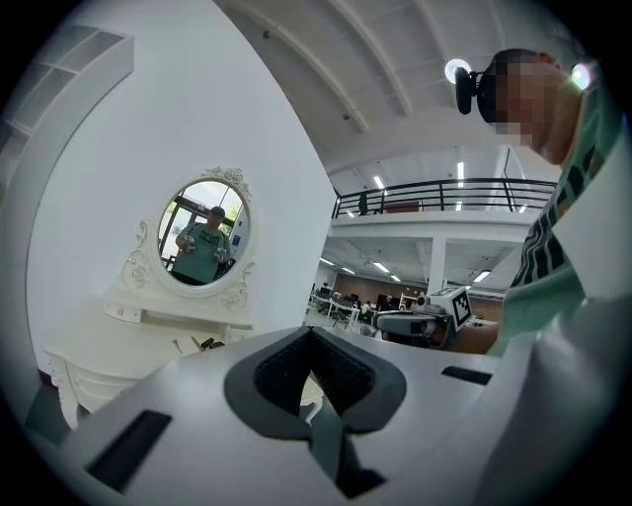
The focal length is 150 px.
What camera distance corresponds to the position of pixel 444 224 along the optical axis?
2.076 m

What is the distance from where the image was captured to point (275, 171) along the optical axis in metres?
0.905

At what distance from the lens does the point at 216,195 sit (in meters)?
0.700

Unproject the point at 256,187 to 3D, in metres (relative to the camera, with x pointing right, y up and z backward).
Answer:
(-0.347, 0.398, -0.817)

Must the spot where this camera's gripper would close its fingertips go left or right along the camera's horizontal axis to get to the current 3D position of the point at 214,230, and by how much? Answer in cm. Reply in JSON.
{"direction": "left", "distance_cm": 54.6}

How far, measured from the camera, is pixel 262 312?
92.0 centimetres

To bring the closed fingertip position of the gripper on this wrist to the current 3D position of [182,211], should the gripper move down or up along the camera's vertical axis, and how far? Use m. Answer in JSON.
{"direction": "up", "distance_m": 0.262}

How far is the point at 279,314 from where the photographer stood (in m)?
1.032

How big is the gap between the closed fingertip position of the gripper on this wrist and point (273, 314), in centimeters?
100.2

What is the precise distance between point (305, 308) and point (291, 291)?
258 millimetres

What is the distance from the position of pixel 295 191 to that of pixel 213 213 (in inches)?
23.26

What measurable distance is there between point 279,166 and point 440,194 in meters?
3.220

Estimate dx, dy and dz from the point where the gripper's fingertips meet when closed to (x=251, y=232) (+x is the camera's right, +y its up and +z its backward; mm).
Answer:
(-368, 173, -702)

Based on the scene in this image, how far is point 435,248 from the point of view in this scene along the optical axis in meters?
2.063

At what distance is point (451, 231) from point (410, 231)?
73.8cm

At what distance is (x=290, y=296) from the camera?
1.102 metres

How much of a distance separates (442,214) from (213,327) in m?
3.333

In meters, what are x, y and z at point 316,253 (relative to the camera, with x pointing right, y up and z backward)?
(0.020, 0.001, -1.283)

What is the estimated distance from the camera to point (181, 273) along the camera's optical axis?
1.961ft

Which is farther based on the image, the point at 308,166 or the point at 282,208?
the point at 308,166

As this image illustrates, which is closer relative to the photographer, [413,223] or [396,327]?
[396,327]

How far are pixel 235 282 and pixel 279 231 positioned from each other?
42.6 cm

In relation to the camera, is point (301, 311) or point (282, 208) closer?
point (282, 208)

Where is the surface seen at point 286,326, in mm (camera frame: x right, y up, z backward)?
(-214, -574, -1092)

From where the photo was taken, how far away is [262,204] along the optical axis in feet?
2.823

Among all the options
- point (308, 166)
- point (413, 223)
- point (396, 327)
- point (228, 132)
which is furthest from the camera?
point (413, 223)

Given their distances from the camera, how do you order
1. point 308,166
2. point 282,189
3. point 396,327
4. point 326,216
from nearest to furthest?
point 396,327 < point 282,189 < point 308,166 < point 326,216
